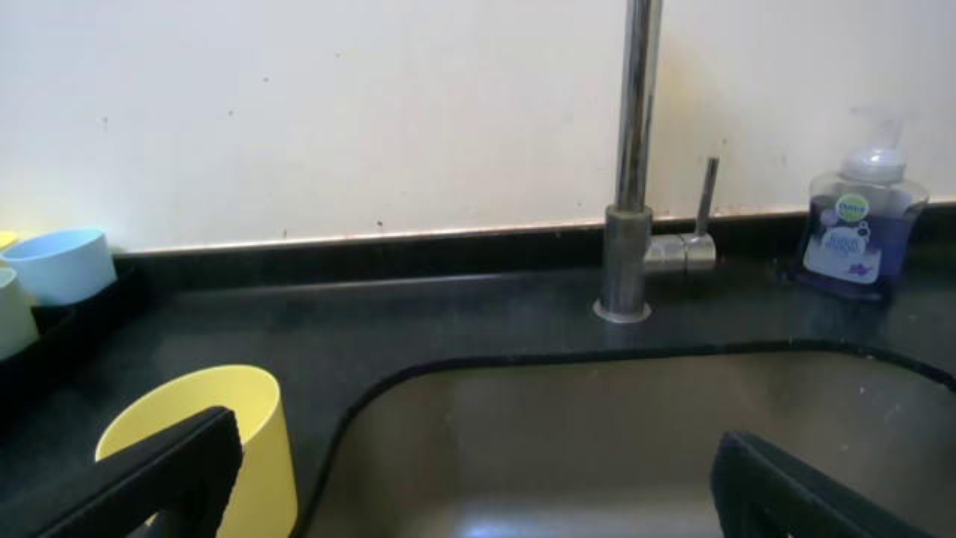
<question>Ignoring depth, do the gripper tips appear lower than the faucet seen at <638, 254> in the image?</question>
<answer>yes</answer>
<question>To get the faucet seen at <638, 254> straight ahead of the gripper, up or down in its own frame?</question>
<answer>down</answer>
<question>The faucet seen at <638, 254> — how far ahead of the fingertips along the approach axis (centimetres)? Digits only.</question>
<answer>28.1</answer>
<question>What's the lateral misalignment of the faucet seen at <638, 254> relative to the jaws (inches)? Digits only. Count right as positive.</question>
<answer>4.9</answer>
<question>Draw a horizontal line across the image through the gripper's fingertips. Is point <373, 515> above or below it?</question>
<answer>below</answer>
